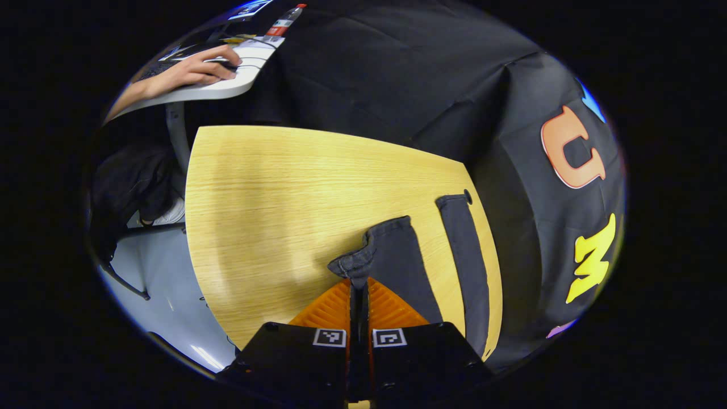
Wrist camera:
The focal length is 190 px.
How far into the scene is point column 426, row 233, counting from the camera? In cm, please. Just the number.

28.4

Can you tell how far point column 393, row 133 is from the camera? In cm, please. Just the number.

70.5

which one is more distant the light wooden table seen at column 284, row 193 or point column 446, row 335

light wooden table seen at column 284, row 193

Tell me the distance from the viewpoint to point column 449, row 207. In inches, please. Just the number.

13.8

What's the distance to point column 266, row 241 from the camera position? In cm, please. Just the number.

13.9

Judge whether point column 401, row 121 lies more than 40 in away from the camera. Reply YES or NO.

NO.

